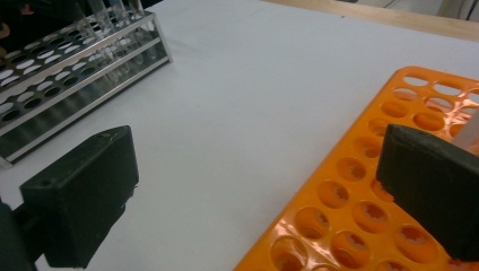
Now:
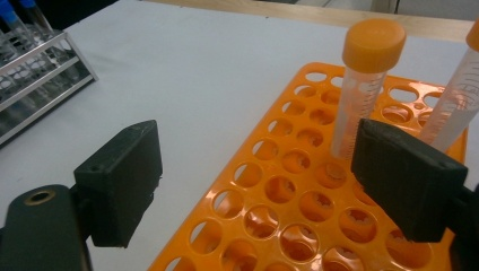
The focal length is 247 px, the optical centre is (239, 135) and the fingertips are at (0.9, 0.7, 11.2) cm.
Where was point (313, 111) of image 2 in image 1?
[417, 114]
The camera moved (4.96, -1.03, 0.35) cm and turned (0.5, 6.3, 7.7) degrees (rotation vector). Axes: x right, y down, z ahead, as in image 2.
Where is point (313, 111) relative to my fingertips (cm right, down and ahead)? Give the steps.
Same point in image 1: (417, 114)
Lens distortion: small
Without the rotation = (417, 114) rotated by (-0.5, -6.3, -7.7) degrees = (375, 97)
Parallax in x = 375 − 313 = 62 px
Pixels from centre = 375 − 239 = 136 px
Depth = (focal length × move right − pixels from centre × move ahead) / parallax = (247 × 4.96 − 136 × 0.35) / 62 = (1225.12 − 47.6) / 62 = 1177.52 / 62 = 19.0 cm
Right of the camera = (x − centre x) × depth / focal length = (313 − 239) × 19.0 / 247 = 5.7 cm
Down from the camera = (y − centre y) × depth / focal length = (111 − 135) × 19.0 / 247 = -1.8 cm
Offset = (right, down, depth) − fingertips = (5.7, -1.8, 19.0) − (0.9, 0.7, 11.2) = (4.8, -2.5, 7.8) cm
Between the fingers? no
